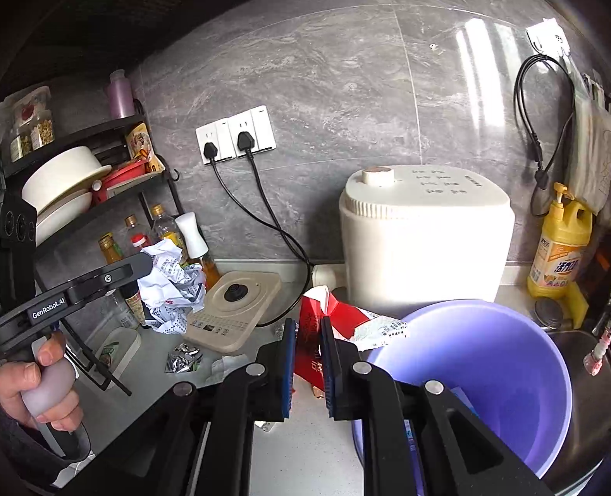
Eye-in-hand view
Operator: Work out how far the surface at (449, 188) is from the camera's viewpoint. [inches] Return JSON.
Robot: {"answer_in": 8.3}
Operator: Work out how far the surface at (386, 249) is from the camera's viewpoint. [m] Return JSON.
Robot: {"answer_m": 0.203}
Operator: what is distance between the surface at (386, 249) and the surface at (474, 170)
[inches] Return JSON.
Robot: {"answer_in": 11.5}
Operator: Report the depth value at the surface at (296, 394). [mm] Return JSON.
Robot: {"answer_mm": 300}
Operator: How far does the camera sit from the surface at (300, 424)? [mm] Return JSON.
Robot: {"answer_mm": 256}
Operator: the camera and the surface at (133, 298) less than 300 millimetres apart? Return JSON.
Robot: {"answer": false}
